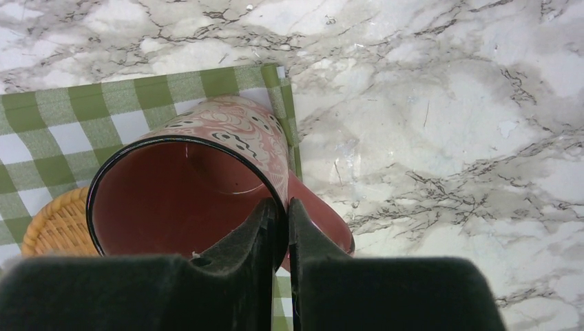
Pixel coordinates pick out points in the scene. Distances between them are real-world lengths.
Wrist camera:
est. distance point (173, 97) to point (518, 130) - 27.4cm
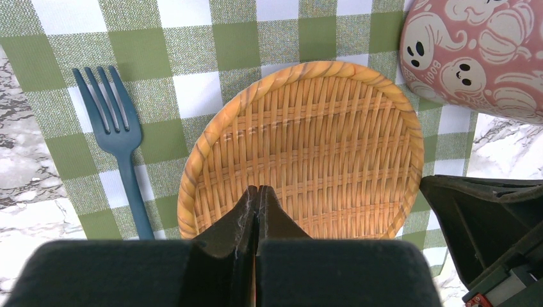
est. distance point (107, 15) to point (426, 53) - 17.4cm
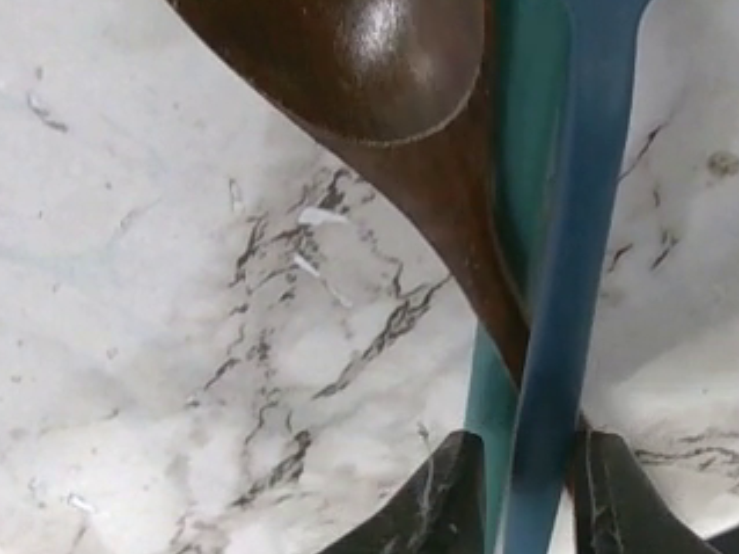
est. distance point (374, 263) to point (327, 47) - 4.2cm
